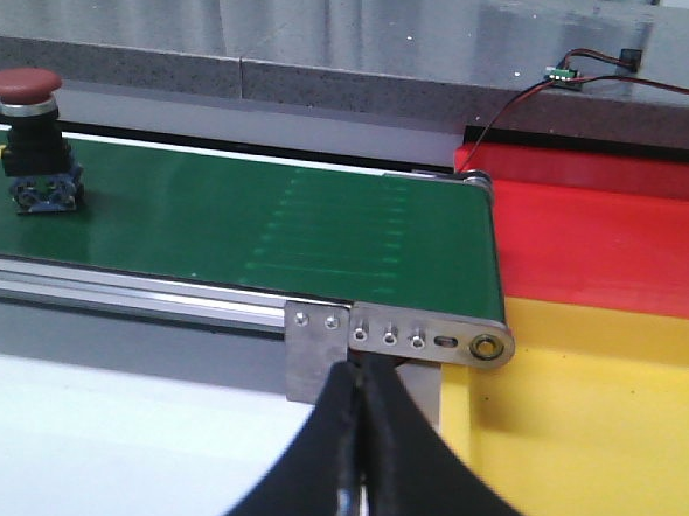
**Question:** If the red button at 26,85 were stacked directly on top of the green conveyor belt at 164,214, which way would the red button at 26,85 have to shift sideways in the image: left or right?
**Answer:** right

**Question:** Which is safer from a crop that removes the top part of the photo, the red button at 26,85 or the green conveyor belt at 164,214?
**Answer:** the green conveyor belt

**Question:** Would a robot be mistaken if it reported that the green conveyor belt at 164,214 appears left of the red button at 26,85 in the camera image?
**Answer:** yes

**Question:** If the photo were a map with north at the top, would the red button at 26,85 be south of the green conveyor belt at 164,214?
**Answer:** no

